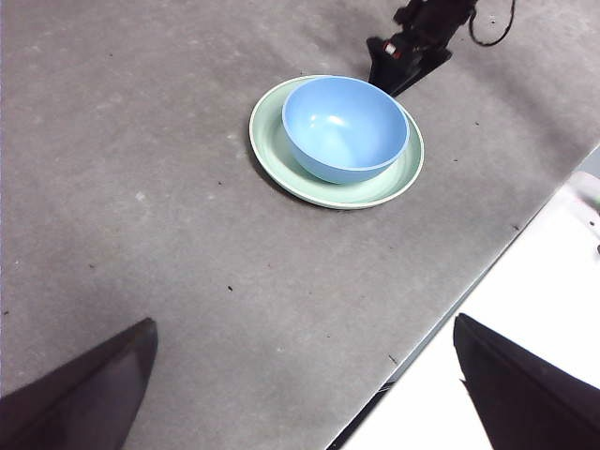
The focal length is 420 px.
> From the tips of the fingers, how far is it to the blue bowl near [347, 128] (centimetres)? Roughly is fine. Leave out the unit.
42
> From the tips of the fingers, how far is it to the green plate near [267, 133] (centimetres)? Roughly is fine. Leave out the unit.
39
